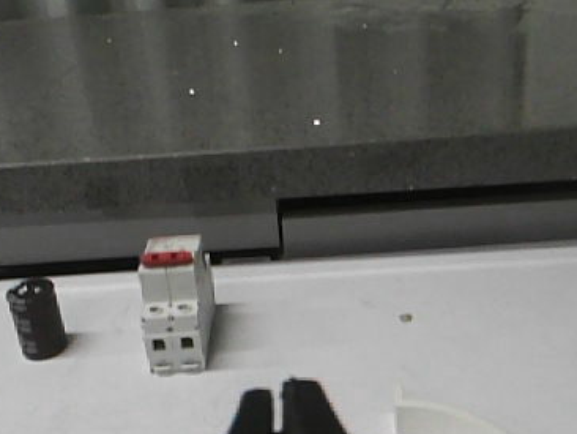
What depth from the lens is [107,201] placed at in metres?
0.564

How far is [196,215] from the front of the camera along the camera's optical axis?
0.582 metres

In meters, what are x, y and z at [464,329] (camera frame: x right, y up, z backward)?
(0.113, -0.072, -0.503)

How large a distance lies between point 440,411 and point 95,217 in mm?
305

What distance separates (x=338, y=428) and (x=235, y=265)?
508mm

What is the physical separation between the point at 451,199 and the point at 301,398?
0.499 meters

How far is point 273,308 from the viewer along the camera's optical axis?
54.2 cm

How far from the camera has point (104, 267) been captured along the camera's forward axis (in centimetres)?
60.8

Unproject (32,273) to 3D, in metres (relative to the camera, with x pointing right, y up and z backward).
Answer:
(-0.203, -0.045, -0.612)

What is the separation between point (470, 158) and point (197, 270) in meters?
0.210

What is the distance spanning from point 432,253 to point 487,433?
0.726 feet

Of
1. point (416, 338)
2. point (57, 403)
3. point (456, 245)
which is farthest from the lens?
point (456, 245)

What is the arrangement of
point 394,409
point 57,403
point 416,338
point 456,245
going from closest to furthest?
point 394,409
point 57,403
point 416,338
point 456,245

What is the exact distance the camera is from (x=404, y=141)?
0.544m

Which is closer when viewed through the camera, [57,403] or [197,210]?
[57,403]

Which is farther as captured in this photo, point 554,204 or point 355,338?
point 554,204

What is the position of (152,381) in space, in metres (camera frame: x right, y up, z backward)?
(-0.085, -0.102, -0.479)

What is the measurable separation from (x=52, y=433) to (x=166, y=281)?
108mm

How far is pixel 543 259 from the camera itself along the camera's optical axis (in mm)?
574

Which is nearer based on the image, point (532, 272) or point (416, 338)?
point (416, 338)

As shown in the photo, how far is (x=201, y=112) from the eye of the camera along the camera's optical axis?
632mm

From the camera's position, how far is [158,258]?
0.470 m

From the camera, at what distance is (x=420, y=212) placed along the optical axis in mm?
585
